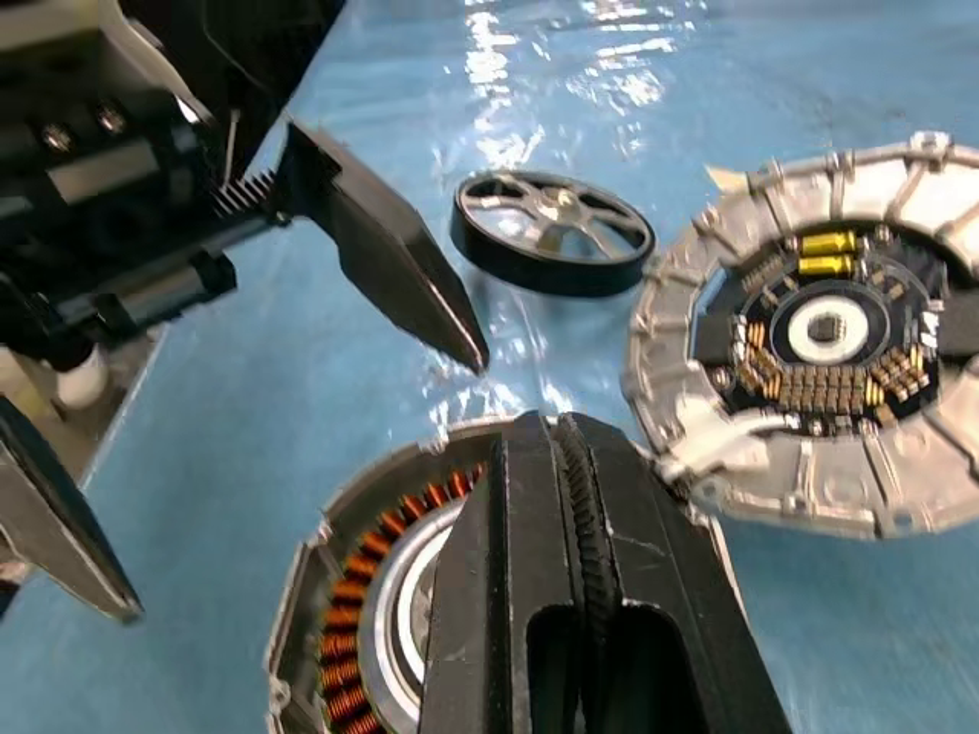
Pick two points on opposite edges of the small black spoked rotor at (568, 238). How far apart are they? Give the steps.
Real span: about 7.7 cm
Edges: (453, 210), (646, 258)
Span in pixels = sqrt((646 - 453)^2 + (258 - 210)^2) = 199 px
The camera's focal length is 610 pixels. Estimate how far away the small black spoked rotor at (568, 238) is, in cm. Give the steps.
Depth = focal length * real span / span in pixels = 610 * 7.7 / 199 = 23.6 cm
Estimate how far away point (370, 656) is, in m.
0.121
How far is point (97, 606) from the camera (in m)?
0.094
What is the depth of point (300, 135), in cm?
14.7
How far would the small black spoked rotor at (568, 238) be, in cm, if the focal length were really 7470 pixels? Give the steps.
Depth = focal length * real span / span in pixels = 7470 * 7.7 / 199 = 289.0 cm
